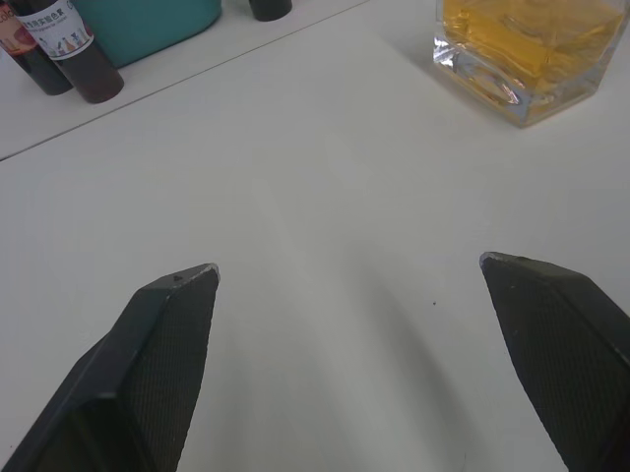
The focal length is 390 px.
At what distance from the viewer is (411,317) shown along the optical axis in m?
0.160

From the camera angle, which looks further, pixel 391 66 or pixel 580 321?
pixel 391 66

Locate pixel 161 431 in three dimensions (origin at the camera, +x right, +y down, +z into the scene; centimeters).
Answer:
(-2.5, 3.2, 6.4)

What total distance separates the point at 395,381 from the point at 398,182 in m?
0.104

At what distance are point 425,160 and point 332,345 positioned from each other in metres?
0.115

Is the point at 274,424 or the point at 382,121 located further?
the point at 382,121

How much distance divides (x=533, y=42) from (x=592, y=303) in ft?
0.576

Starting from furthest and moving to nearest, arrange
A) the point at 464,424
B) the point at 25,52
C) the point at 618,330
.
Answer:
the point at 25,52 → the point at 464,424 → the point at 618,330

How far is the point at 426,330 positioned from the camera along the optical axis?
15.5 centimetres

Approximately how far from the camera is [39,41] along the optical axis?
0.929 feet

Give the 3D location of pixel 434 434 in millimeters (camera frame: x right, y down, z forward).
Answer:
(41, 68, 132)

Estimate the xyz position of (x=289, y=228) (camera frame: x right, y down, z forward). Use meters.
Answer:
(-0.012, -0.003, 0.201)

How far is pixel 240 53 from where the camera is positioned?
331 millimetres

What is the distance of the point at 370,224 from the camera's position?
0.193 meters

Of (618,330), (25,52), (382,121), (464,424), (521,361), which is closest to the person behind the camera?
(618,330)

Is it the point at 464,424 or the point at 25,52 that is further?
the point at 25,52

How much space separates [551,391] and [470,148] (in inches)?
6.50

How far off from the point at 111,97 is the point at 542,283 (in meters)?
0.358

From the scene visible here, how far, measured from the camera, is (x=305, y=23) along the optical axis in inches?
13.31

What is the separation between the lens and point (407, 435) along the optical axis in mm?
134

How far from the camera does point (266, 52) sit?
0.322 meters

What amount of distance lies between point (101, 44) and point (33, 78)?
0.233 ft

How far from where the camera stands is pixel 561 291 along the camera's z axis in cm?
7.0
